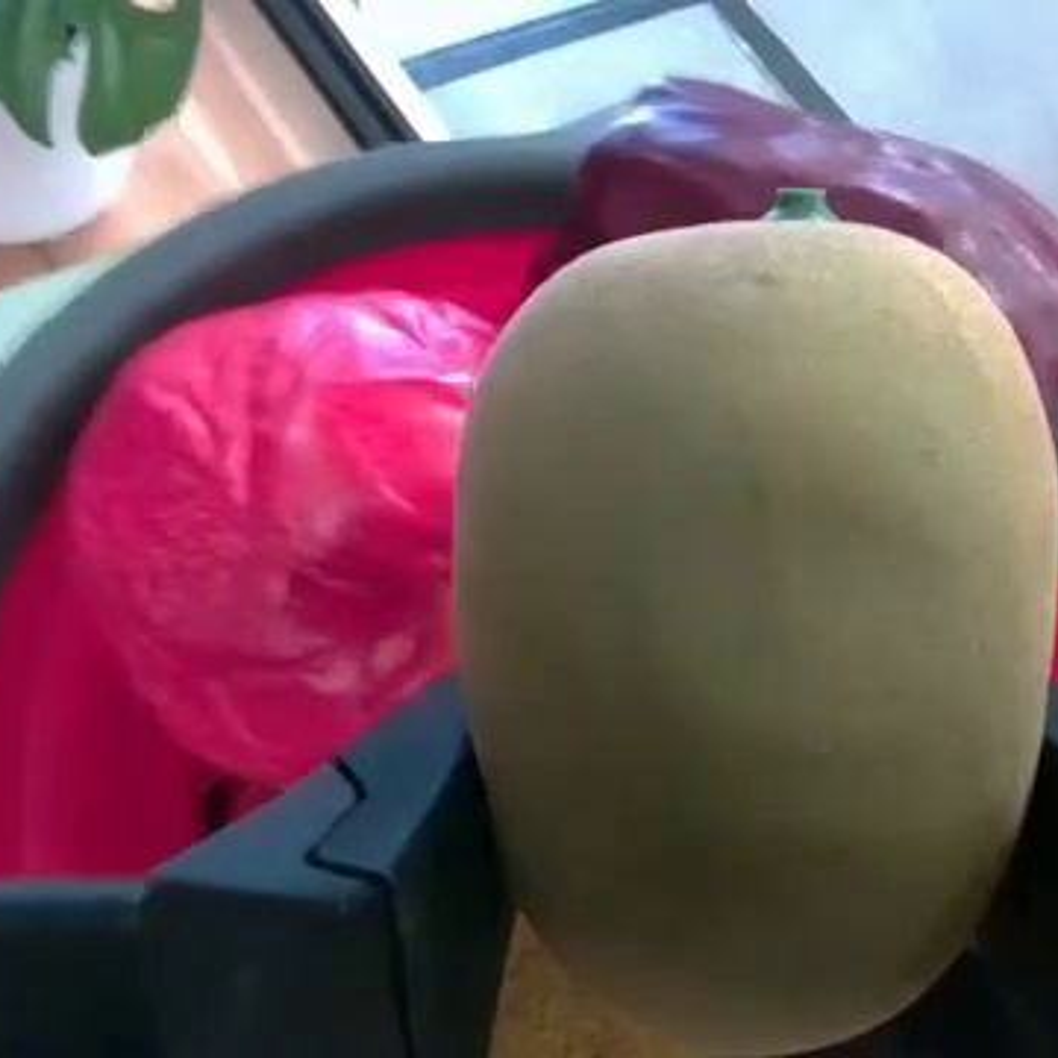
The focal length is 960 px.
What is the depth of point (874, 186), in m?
0.13
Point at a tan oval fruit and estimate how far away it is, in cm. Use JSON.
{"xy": [756, 589], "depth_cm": 6.5}
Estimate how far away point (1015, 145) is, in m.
1.86
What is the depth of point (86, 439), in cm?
13.1
